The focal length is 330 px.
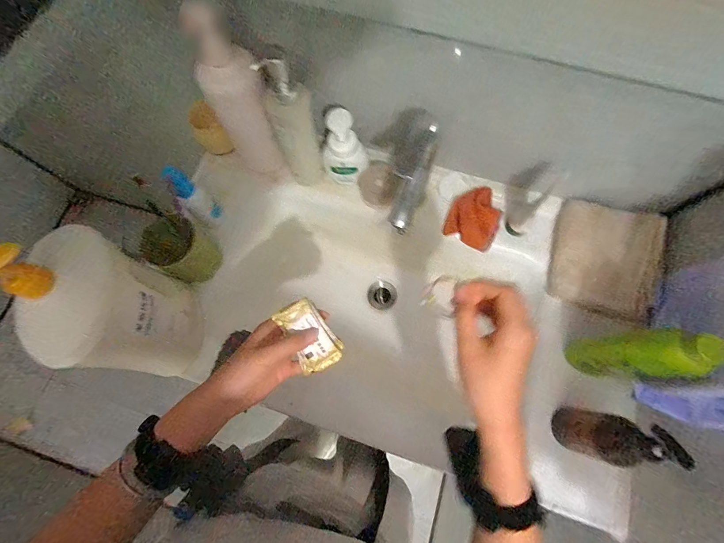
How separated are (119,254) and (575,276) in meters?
0.646

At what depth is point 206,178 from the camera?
54.4cm

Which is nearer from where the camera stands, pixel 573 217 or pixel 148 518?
pixel 148 518

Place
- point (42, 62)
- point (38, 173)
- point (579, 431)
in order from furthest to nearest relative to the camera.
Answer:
point (579, 431) → point (38, 173) → point (42, 62)

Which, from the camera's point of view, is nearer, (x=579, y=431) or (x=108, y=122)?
(x=108, y=122)

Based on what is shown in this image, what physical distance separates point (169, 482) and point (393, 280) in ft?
1.573

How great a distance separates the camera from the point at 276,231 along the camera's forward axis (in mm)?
666

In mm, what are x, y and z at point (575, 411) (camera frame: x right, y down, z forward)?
(290, 190, 453)

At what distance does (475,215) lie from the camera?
1.921 ft

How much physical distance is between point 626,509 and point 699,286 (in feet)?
1.035

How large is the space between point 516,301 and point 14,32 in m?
0.465

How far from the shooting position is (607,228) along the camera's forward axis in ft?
1.733

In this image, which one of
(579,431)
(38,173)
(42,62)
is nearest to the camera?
(42,62)

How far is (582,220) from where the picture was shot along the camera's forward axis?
54.3 centimetres

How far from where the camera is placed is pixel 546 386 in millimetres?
529

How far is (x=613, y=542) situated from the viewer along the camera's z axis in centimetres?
46.6

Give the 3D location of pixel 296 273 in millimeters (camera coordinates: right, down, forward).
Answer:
(-138, 5, 700)

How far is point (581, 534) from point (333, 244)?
2.078 feet

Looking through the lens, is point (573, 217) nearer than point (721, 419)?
No

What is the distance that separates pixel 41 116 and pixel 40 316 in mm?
201

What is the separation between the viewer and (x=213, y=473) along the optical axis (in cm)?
34.2

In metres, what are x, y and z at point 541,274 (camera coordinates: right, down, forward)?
(0.304, 0.005, 0.566)

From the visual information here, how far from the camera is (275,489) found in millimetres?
383
